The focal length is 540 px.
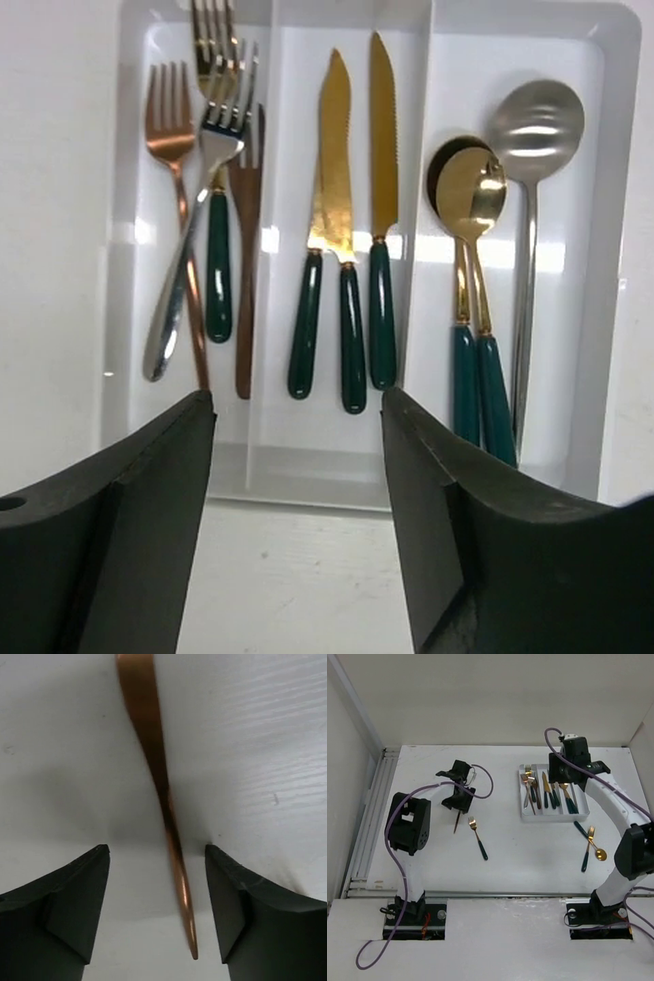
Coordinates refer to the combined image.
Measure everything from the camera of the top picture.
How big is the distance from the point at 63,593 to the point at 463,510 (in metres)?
0.05

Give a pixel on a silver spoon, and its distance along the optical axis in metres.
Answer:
(531, 151), 0.288 metres

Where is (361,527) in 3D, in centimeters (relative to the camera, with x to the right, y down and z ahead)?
(2.1, 12.0, 32.2)

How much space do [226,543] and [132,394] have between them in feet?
0.35

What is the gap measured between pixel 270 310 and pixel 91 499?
237mm

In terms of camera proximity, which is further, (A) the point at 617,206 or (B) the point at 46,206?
(B) the point at 46,206

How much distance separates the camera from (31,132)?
1.018 ft

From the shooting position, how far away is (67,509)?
2.75 inches

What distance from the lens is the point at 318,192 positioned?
0.30 metres

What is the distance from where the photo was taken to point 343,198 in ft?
0.99

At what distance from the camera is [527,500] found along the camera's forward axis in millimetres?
72

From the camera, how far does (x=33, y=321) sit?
318 mm

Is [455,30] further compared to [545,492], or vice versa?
[455,30]

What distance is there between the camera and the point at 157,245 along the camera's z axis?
0.31 meters

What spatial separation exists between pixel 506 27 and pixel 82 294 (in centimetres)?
28.3

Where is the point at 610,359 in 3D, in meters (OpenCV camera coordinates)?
(0.143, 0.016, 0.274)

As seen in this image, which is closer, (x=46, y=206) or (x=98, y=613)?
(x=98, y=613)

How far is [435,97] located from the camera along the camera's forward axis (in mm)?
300
